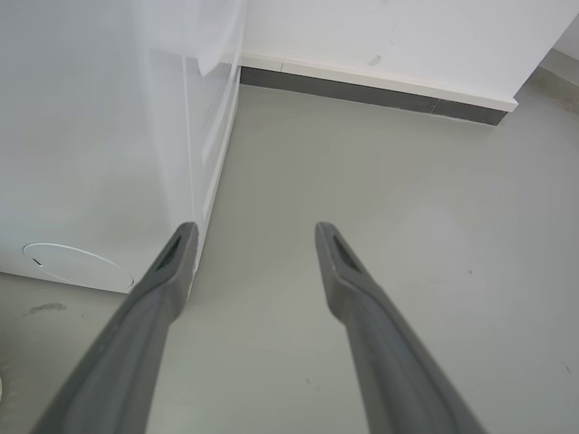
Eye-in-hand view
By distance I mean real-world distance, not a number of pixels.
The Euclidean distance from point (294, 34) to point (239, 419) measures 73 centimeters.
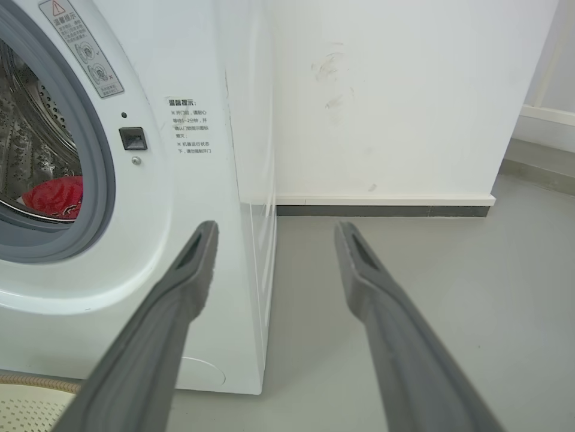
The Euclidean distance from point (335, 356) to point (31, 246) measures 55 centimeters.
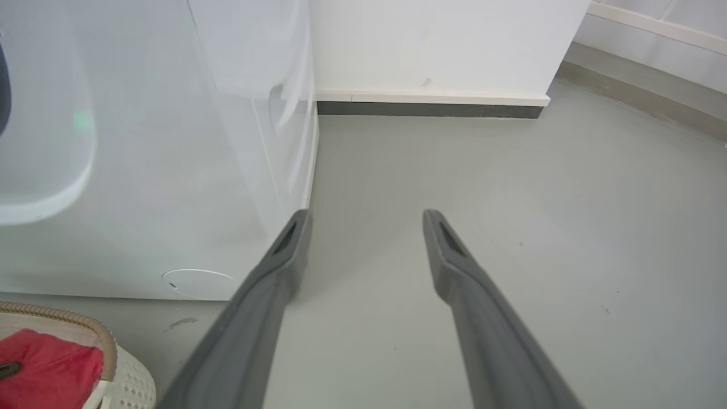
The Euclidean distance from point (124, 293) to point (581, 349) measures 72 centimeters.
